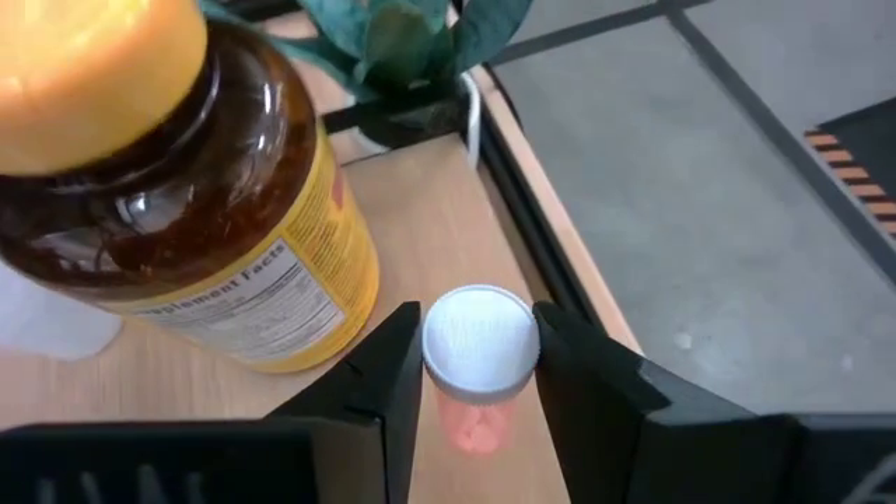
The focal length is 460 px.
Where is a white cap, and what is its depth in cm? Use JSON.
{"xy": [480, 329], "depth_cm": 10.1}
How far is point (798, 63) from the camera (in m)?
1.53
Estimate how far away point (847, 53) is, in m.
1.54
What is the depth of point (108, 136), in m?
0.07
